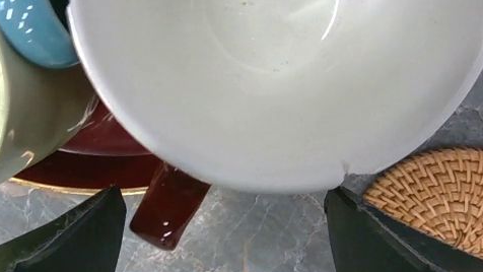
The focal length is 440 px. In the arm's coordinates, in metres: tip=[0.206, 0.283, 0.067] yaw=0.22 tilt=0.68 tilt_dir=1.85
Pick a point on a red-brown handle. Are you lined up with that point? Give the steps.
Red-brown handle: pixel (176, 193)
Where the gripper would land, going straight down: (232, 155)
Offset right in the picture ~ -0.013 m
Offset up in the picture ~ 0.006 m, after correcting for the viewing angle (in raw pixels, the point is below the landing spot)
Picture right, in the arm's axes = (cos(yaw), sin(yaw)) = (cos(0.22), sin(0.22)) = (0.976, 0.218)
Picture up, in the arm's axes = (-sin(yaw), cos(yaw)) = (-0.218, 0.976)
Move = offset right * picture right + offset up * picture up = -0.013 * (0.976, 0.218) + 0.006 * (-0.218, 0.976) = (-0.014, 0.003) m
New position = tip + move = (0.206, 0.283) + (-0.014, 0.003) = (0.192, 0.286) m
Distance to move = sqrt((-0.014)**2 + 0.003**2) = 0.014 m
Lined up (within 0.02 m)? 0.014 < 0.02, so yes
